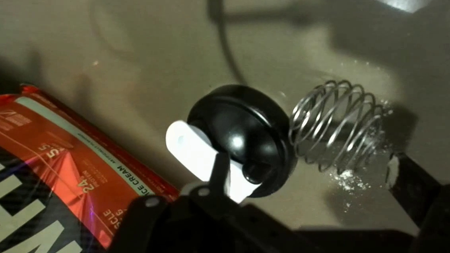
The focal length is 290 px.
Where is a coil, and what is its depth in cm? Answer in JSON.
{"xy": [336, 132], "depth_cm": 20.2}
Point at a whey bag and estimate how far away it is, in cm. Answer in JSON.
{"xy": [73, 180], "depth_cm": 27.5}
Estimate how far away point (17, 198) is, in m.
0.251
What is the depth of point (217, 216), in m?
0.097
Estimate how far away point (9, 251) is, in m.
0.236
